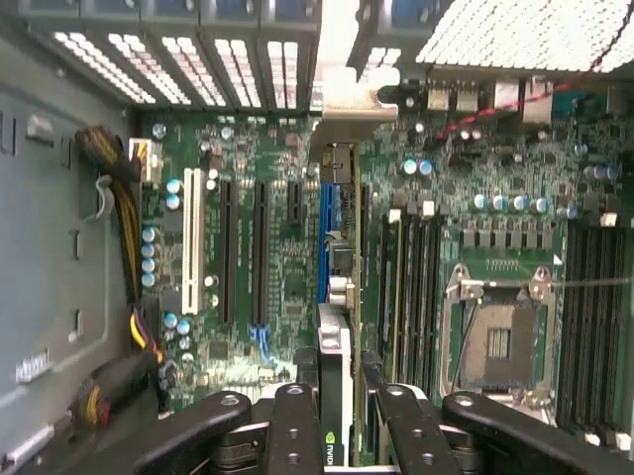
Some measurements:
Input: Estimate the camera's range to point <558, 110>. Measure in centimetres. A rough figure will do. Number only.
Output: 25
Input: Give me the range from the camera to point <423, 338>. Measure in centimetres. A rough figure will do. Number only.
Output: 25
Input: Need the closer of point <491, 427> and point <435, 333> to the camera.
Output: point <491, 427>
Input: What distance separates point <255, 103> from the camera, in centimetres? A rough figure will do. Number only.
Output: 22
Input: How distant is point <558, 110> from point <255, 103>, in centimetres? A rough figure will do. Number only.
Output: 19
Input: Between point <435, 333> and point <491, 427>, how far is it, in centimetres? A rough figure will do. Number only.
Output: 17
